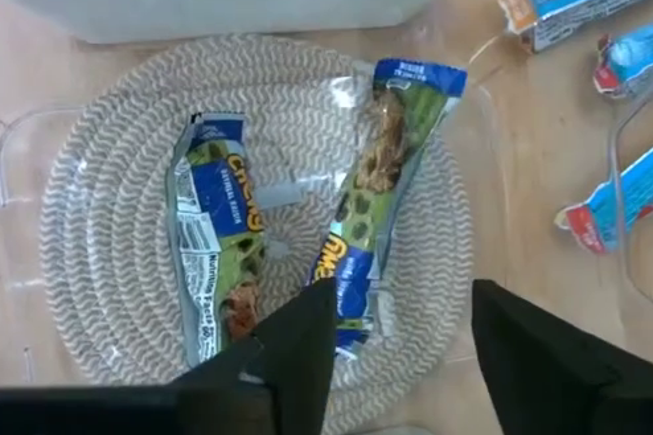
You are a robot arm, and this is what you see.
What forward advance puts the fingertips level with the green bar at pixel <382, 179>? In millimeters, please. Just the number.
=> 76
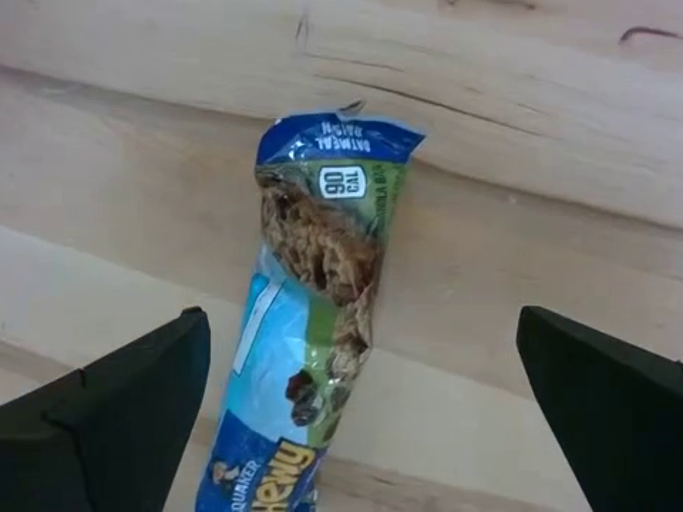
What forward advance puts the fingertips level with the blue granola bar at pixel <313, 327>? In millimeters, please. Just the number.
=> 8
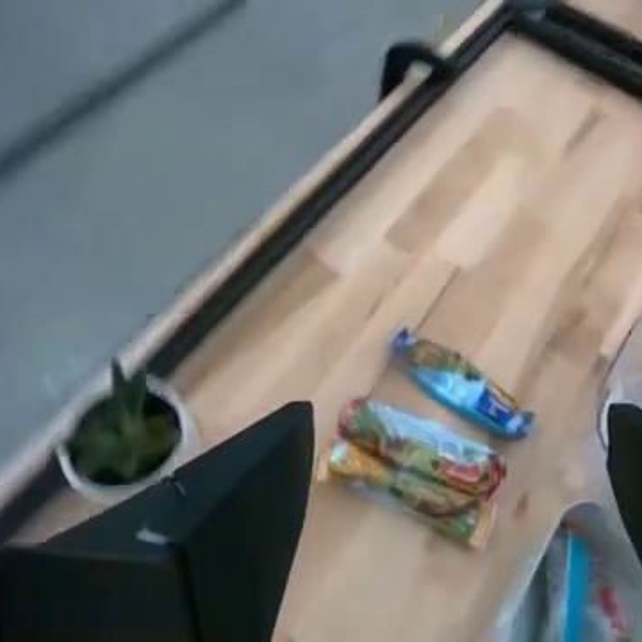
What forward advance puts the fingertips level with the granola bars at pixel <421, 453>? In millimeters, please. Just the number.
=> 270
